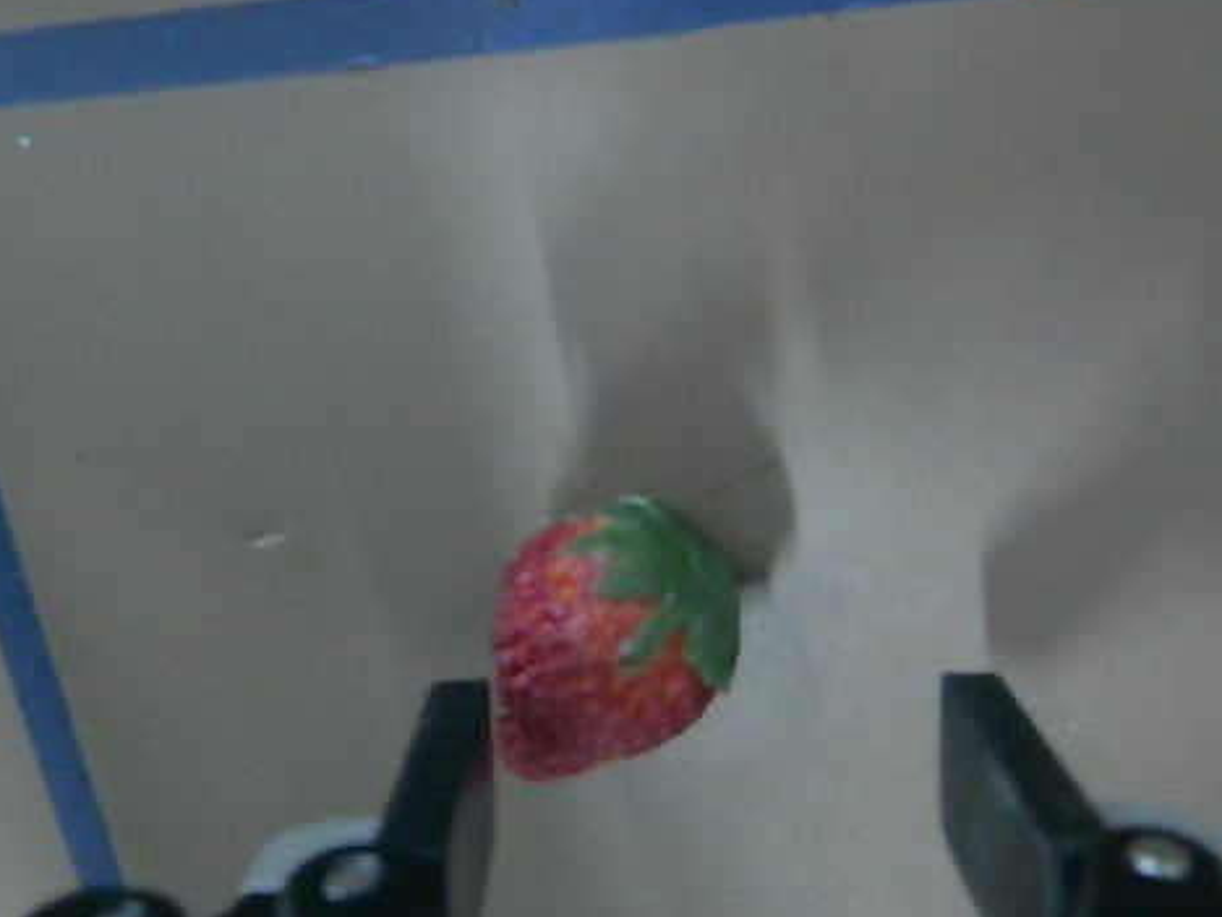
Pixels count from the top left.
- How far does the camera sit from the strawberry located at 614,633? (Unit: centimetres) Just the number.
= 14.3
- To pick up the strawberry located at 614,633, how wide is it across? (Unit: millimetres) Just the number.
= 31
